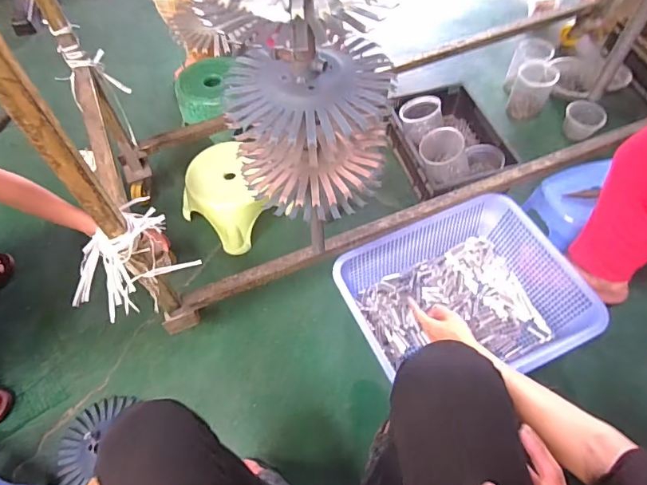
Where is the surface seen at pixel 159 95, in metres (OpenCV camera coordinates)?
(-0.528, -0.473, 1.431)

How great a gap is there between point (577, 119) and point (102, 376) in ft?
4.748

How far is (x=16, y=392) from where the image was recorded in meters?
0.982

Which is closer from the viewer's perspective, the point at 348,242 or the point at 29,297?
the point at 348,242

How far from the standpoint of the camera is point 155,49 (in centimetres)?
164.1

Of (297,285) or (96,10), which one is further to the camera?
(96,10)

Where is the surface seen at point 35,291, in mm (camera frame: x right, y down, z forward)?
(-777, 133, 1181)

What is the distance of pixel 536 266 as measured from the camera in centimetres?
103.3

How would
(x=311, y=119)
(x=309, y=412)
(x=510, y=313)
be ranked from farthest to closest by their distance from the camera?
(x=510, y=313), (x=309, y=412), (x=311, y=119)

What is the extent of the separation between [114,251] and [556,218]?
0.945m

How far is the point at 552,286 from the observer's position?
100.6 cm

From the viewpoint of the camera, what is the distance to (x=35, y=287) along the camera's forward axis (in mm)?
1181

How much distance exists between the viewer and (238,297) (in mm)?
1081

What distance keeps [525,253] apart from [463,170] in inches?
10.61

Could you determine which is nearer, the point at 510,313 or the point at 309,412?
the point at 309,412

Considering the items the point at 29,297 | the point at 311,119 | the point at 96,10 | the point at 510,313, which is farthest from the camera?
the point at 96,10

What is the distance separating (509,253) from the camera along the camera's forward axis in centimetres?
109.2

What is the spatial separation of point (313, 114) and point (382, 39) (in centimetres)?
217.1

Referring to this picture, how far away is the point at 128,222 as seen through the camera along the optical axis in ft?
2.136

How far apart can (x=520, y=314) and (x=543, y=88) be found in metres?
0.724

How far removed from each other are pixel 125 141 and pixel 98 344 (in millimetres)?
494

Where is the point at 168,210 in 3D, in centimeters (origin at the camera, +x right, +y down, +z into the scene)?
(-42.9, -8.6, 122.4)

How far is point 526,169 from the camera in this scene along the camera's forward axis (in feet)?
3.572
